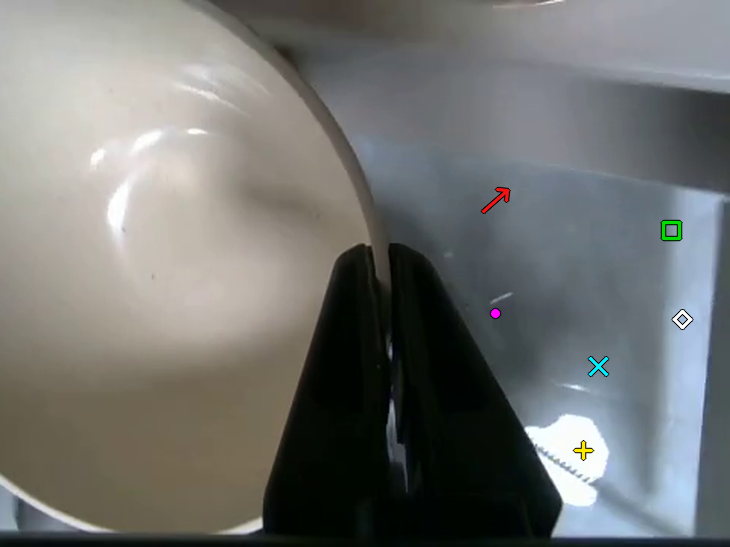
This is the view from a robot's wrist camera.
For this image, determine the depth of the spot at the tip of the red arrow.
0.608 meters
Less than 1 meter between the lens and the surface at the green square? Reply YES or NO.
YES
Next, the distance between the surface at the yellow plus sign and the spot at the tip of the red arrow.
0.337 meters
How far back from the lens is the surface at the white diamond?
0.581 meters
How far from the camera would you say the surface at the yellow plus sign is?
0.626 meters
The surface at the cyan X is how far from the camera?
0.609 meters
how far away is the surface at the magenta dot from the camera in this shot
0.630 meters
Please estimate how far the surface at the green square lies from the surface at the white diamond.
0.104 meters
